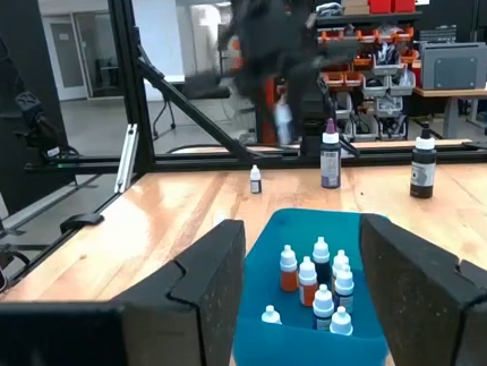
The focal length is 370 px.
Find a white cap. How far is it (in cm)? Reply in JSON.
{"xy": [319, 254], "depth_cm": 38.7}
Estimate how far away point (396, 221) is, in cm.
53.9
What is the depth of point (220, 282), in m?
0.071
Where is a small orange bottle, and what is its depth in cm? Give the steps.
Location: (290, 277)
Edges: (287, 245), (290, 291)
Span in the image = sqrt((290 - 287)^2 + (291 - 245)^2) = 46 px
Actual span: about 5.0 cm
Depth = focal length * actual span / span in the image = 370 * 5.0 / 46 = 40.2 cm
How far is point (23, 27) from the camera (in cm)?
308.8
